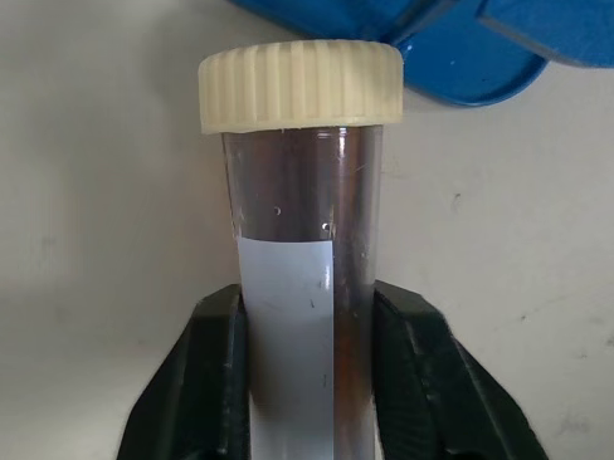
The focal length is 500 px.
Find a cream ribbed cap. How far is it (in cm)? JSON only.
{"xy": [302, 83], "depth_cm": 7.1}
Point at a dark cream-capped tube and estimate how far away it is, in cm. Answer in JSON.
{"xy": [300, 109], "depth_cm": 7.2}
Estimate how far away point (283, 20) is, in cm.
9.3
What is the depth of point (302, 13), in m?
0.09
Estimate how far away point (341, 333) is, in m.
0.08
